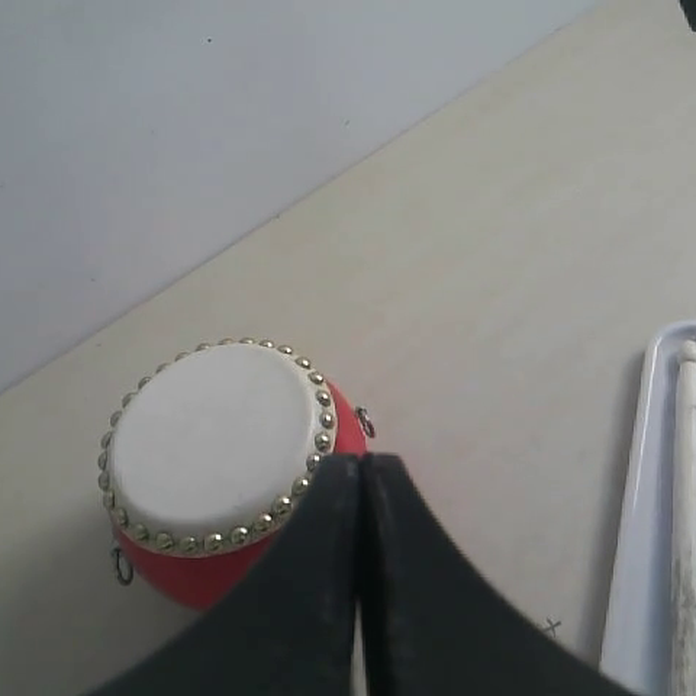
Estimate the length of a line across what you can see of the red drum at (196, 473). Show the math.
Actual size ~ 15.2 cm
Opposite edges: (113, 559), (307, 359)
Apparent size = sqrt((307 - 113)**2 + (559 - 359)**2) = 279 px
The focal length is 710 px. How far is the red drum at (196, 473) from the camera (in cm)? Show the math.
Depth = focal length * actual size / apparent size = 710 * 15.2 / 279 = 38.7 cm
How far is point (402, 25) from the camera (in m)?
0.616
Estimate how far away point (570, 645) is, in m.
0.367
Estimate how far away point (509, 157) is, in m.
0.630
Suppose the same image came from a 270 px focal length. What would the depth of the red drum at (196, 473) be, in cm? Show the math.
Depth = focal length * actual size / apparent size = 270 * 15.2 / 279 = 14.7 cm
